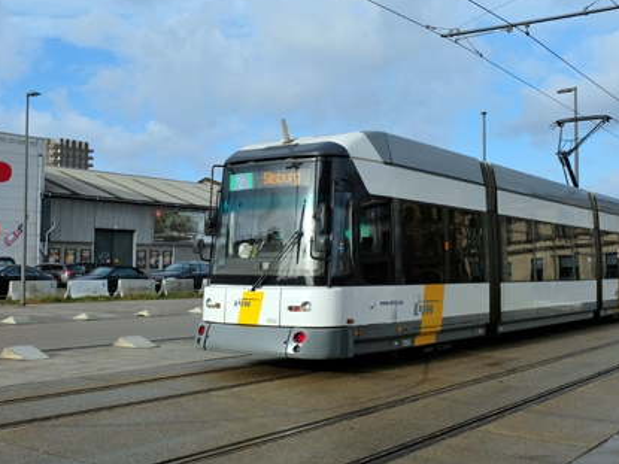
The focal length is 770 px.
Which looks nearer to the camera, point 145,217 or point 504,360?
point 504,360

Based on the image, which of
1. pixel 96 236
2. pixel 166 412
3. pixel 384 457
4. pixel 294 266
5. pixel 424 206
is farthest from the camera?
pixel 96 236

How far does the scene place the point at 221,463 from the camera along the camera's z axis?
602 centimetres

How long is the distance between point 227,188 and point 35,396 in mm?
3919

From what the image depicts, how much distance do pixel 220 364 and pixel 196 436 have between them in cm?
509

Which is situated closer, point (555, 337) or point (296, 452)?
point (296, 452)

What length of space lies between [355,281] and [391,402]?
191 cm

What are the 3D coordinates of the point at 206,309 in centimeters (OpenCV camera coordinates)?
(-145, 109, 1073)

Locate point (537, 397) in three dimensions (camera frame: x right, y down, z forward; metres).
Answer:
(2.72, 1.98, 9.40)

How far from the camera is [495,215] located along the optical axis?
14.4m

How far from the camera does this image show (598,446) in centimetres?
697

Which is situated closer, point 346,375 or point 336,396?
point 336,396

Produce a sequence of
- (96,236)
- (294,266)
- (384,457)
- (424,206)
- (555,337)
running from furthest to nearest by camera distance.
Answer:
(96,236)
(555,337)
(424,206)
(294,266)
(384,457)

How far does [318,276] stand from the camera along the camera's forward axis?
987 centimetres

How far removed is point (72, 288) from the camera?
30.2 metres

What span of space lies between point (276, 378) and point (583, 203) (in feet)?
37.7

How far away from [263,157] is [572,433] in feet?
17.6

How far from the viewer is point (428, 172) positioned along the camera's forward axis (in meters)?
12.4

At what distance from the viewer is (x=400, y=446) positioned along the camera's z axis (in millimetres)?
6717

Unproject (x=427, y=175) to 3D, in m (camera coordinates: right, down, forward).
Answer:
(1.86, -0.90, 12.32)

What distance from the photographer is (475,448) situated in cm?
681

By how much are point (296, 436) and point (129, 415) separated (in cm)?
184

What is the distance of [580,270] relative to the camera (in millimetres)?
18262
